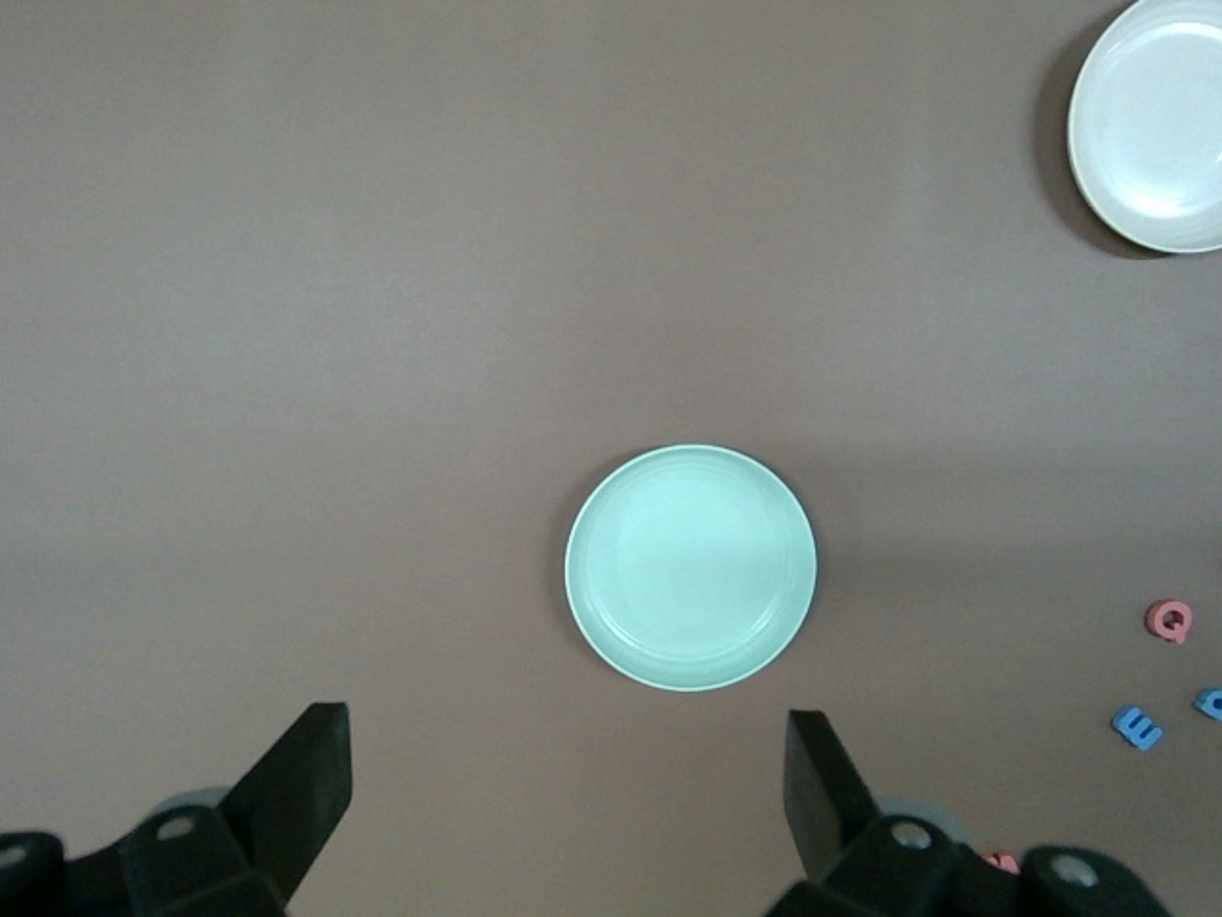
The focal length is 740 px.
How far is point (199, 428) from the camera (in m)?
0.587
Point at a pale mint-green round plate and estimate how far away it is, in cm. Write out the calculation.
Position in the image: (690, 562)
Endpoints: (602, 656), (779, 479)
Apparent size = √((779 − 602)² + (656 − 479)²) = 250 px
Actual size ≈ 19.9 cm
Depth = focal length × actual size ÷ apparent size = 740 × 19.9 ÷ 250 = 58.9 cm
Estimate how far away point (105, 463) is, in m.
0.588
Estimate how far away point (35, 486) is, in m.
0.589
